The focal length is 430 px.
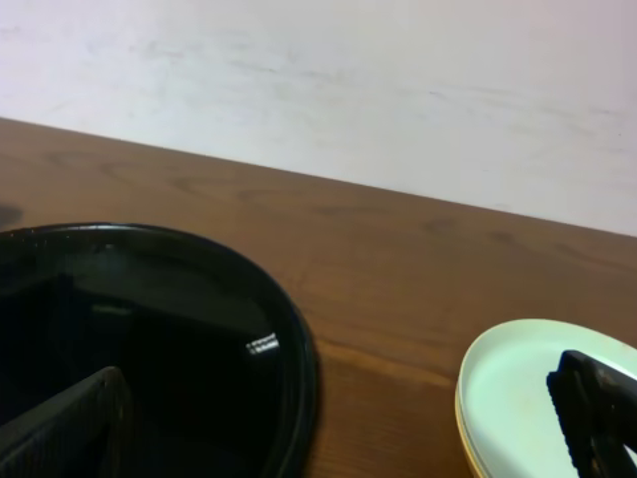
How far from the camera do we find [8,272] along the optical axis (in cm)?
36.9

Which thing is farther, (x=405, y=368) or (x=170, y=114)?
(x=170, y=114)

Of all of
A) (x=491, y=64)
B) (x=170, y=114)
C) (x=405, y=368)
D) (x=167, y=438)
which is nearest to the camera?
(x=167, y=438)

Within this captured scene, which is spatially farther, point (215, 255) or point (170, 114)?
point (170, 114)

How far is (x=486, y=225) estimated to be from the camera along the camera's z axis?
0.562 metres

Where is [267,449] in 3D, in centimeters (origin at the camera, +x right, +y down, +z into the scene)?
(-3.1, 12.6, 25.9)

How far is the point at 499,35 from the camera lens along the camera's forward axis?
1.638ft

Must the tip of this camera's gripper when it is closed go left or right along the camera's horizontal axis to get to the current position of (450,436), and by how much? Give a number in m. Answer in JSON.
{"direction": "right", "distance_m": 0.086}

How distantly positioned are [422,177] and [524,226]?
0.153 metres

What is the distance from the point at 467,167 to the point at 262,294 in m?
0.360

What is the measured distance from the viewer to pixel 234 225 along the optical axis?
49.6 cm

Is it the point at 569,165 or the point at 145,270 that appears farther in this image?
the point at 569,165

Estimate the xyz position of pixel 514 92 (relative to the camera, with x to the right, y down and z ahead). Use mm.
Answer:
(243, -182, 525)

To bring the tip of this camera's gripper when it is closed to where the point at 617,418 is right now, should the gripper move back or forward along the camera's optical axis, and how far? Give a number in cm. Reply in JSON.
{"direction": "back", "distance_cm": 2.7}

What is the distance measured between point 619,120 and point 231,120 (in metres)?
0.507

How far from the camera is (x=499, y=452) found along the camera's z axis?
10.67 inches

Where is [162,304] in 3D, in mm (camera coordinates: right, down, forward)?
(-130, 55, 362)

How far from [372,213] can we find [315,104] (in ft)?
0.563

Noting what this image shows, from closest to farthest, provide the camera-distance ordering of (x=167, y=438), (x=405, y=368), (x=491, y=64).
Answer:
(x=167, y=438) < (x=405, y=368) < (x=491, y=64)

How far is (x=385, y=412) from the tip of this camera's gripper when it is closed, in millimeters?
222

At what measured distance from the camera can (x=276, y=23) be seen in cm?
54.7

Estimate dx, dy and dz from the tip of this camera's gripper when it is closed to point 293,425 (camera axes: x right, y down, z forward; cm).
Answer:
(-1.7, 8.0, 16.9)

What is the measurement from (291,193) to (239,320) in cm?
26.8

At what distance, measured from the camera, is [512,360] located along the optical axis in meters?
0.302

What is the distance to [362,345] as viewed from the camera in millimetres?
348

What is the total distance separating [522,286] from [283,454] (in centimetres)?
31.7

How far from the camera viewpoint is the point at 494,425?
282mm
